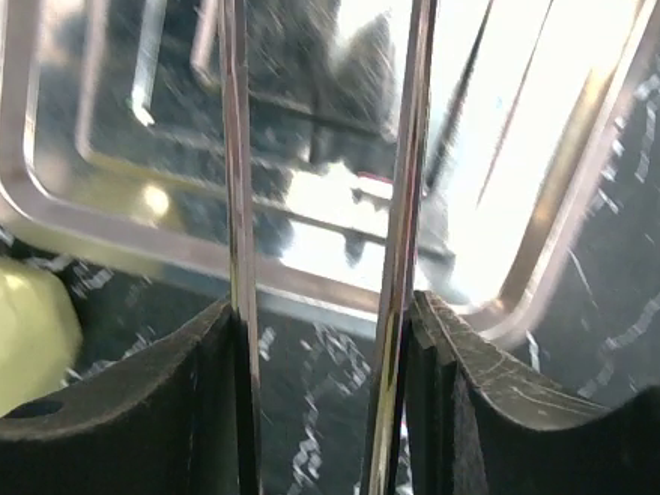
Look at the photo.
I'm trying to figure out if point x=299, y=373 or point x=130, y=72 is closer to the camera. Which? Point x=130, y=72
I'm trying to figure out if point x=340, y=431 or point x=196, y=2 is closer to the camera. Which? Point x=196, y=2
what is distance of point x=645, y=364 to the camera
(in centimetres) 27.7 cm
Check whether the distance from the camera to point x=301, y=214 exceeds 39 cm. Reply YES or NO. NO
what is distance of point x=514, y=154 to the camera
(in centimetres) 24.7 cm
